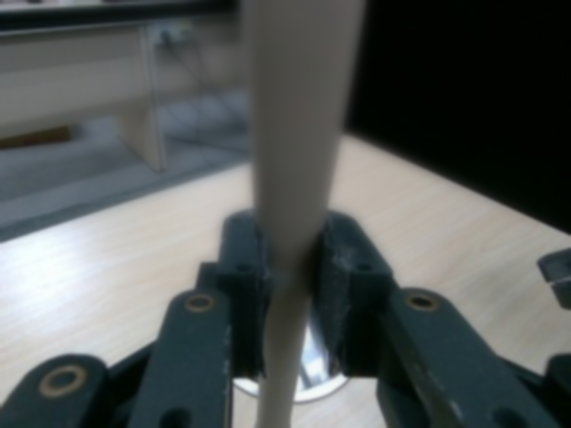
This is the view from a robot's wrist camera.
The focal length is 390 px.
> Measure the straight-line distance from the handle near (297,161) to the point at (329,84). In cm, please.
1.6 centimeters
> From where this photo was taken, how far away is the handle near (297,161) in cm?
7.8 centimeters
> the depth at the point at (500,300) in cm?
43.3 centimeters
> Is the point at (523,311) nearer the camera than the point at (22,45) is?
yes
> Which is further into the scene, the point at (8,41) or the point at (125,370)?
the point at (8,41)
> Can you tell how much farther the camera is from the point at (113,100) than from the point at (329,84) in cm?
138.7 centimeters
